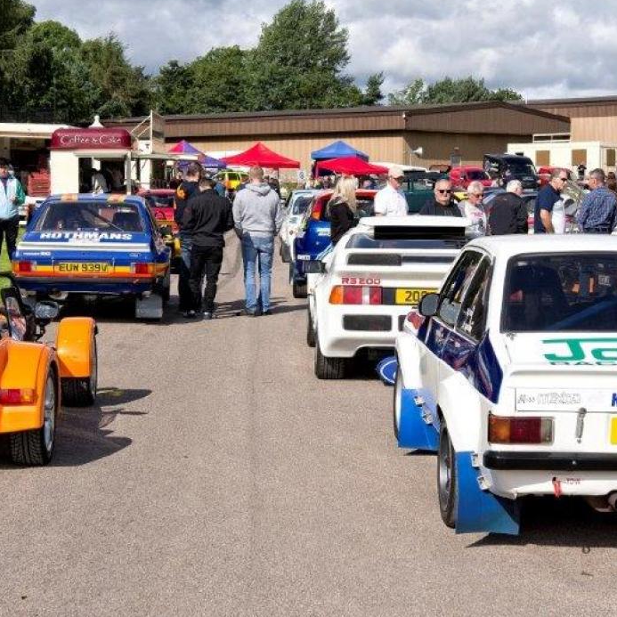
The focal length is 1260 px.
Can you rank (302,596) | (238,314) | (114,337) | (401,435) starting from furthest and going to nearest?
(238,314)
(114,337)
(401,435)
(302,596)

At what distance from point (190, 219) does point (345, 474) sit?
9009 millimetres

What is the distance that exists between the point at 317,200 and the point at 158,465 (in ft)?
39.5

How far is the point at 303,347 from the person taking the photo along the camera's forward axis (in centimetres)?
1386

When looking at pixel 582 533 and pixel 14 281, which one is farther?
pixel 14 281

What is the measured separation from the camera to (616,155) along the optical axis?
50.3 metres

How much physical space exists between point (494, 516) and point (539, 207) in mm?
12941

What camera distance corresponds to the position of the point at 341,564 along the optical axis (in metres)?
5.86

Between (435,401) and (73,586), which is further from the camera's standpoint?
(435,401)

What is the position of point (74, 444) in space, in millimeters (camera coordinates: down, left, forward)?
(928, 1595, 8636)

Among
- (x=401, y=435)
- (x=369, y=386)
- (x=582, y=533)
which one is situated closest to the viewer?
(x=582, y=533)

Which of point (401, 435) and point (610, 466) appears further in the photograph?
point (401, 435)

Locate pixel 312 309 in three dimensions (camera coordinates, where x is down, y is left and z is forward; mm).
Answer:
(9, -38, 13377)

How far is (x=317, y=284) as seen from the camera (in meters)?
12.5

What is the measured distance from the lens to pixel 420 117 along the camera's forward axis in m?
63.6

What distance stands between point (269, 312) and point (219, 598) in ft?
39.1

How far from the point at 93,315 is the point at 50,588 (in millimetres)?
11304

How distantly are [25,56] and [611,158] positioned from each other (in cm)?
2650

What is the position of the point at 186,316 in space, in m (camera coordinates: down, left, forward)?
(0.11, 1.63, 16.85)

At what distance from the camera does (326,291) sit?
11.4 meters

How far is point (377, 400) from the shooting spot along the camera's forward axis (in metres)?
10.6

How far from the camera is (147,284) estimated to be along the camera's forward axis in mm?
15291

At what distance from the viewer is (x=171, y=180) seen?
41.0 metres
